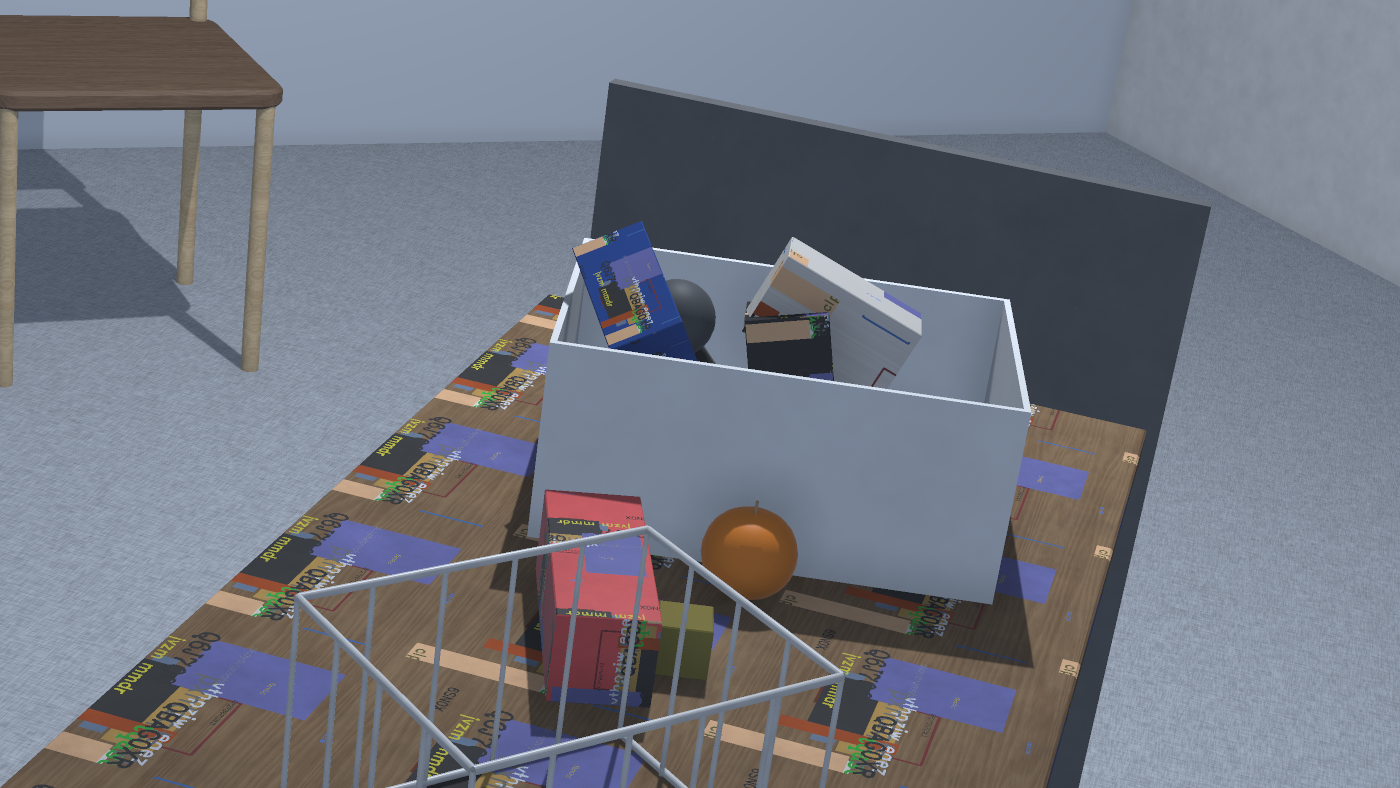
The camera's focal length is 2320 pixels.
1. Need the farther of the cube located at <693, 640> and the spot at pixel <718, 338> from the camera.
The spot at pixel <718, 338>
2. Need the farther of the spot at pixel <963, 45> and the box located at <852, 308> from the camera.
The spot at pixel <963, 45>
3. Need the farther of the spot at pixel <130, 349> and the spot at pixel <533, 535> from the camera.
The spot at pixel <130, 349>
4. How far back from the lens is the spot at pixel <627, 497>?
1.81 m
